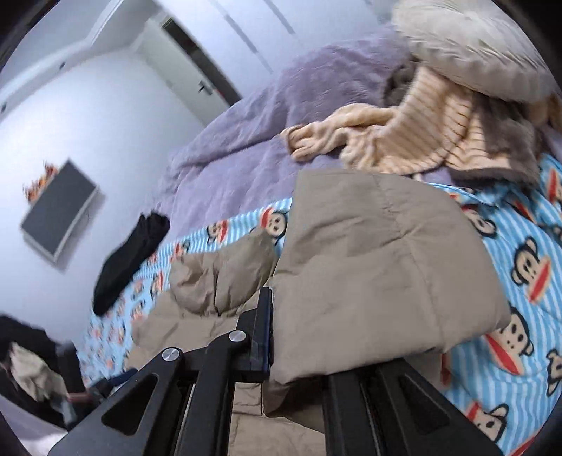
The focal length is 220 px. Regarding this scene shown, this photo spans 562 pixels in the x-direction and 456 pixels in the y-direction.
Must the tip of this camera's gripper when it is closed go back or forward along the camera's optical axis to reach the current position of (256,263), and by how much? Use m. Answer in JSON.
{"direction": "forward", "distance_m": 0.185}

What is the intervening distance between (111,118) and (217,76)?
44.68 inches

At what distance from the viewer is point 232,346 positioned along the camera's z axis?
2.75 inches

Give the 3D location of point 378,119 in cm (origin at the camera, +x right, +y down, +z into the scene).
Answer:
(19.7, -23.1, 33.8)

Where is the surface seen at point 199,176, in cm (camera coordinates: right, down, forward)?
(-30.4, -25.4, 80.9)

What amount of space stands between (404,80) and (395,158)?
0.23m

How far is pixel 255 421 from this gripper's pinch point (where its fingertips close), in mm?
209

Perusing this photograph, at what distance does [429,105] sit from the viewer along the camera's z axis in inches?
8.81

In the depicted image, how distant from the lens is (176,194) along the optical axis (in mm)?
787

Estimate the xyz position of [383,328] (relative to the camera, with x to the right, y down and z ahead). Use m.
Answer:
(0.038, 0.031, 0.066)

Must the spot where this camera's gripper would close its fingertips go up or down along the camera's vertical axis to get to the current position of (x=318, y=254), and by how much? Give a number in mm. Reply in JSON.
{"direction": "up", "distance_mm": 29}

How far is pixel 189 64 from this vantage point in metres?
1.55

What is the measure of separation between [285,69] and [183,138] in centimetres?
214.8

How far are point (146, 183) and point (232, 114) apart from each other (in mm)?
1524

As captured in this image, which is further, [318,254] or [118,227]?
[118,227]

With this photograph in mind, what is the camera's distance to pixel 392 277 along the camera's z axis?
85 millimetres

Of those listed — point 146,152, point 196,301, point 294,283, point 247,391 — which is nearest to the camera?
point 294,283

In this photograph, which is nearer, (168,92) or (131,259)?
(131,259)

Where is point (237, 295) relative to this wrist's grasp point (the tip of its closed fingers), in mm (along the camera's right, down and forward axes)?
(-57, 44, 179)

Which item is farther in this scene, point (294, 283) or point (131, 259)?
point (131, 259)

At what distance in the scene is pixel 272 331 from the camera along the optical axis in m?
0.08

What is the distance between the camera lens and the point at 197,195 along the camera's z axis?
717mm

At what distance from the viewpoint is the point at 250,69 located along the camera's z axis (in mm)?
1463

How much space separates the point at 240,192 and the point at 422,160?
1.417 feet

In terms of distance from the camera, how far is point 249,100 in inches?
26.89

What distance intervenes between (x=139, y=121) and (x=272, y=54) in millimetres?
1488

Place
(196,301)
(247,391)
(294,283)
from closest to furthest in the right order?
1. (294,283)
2. (247,391)
3. (196,301)
